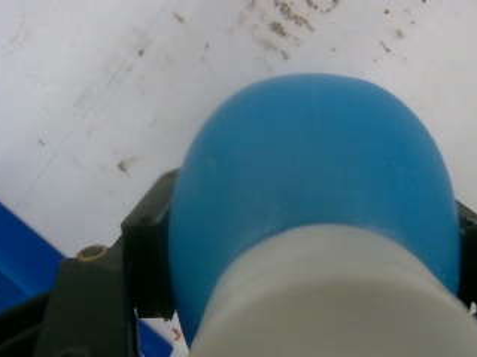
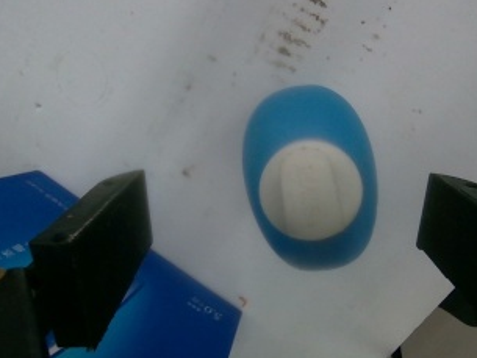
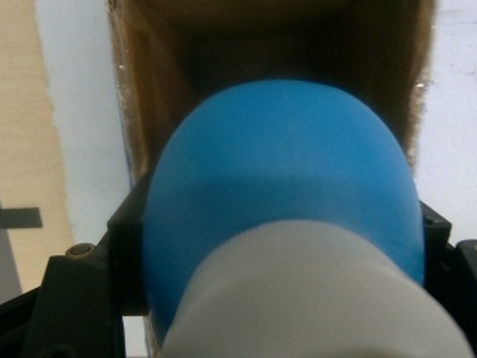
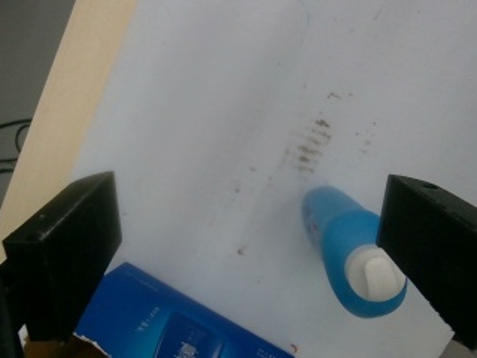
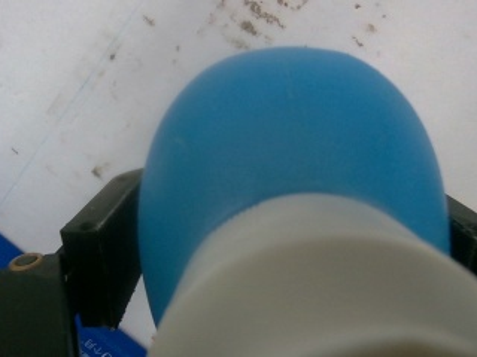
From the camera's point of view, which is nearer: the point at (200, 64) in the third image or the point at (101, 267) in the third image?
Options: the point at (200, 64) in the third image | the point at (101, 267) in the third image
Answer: the point at (101, 267) in the third image
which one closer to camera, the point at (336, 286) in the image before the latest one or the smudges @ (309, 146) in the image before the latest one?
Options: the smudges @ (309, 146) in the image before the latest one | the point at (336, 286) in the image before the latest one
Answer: the point at (336, 286) in the image before the latest one
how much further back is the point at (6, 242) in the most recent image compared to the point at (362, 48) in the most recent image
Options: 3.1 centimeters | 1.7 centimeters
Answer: 3.1 centimeters
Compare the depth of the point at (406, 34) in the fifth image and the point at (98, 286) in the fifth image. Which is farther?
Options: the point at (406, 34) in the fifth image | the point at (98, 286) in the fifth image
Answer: the point at (406, 34) in the fifth image
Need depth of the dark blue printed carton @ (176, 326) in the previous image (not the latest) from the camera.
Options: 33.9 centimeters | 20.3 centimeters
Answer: 33.9 centimeters
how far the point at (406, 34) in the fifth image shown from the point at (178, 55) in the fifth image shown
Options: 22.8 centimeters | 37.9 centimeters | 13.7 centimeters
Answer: 13.7 centimeters
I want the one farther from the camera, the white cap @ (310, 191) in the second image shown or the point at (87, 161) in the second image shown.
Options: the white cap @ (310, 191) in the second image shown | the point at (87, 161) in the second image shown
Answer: the point at (87, 161) in the second image shown
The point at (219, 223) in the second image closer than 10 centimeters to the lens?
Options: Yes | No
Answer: No
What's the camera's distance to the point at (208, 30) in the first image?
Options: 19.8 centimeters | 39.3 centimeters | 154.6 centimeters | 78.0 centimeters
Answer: 19.8 centimeters
